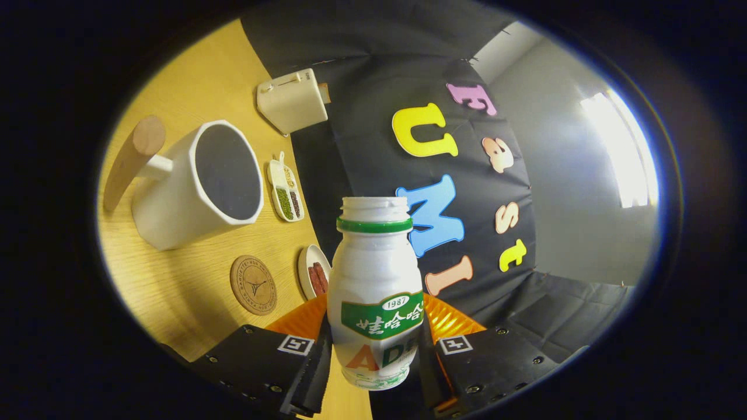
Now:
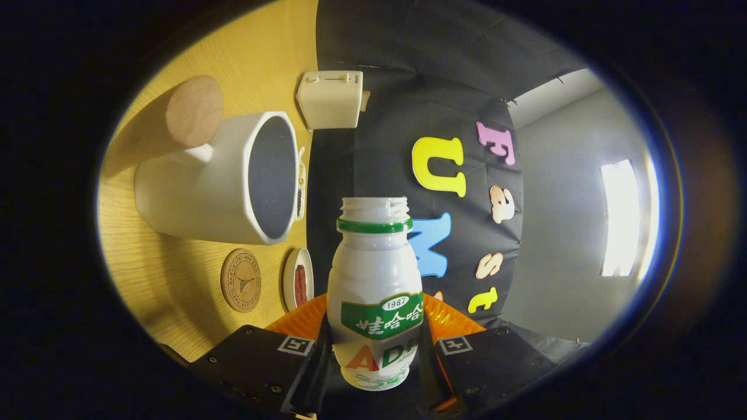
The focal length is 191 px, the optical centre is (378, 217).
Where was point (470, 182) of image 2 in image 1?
[459, 140]
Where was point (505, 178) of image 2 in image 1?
[492, 128]
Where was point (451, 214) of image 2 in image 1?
[451, 175]
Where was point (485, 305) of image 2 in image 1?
[517, 260]
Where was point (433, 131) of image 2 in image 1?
[406, 102]
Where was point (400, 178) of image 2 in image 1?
[389, 154]
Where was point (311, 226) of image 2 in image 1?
[320, 223]
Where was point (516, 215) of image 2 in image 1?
[516, 161]
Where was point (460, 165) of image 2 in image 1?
[444, 126]
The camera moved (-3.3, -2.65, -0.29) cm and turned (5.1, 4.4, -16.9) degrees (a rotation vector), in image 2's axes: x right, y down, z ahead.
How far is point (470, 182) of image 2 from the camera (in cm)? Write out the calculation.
Same point in image 1: (459, 140)
Lens distortion: too large to triangulate
Estimated depth ≈ 91.4 cm
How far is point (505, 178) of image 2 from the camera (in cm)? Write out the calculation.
Same point in image 1: (492, 128)
Lens distortion: too large to triangulate
Estimated depth ≈ 98.7 cm
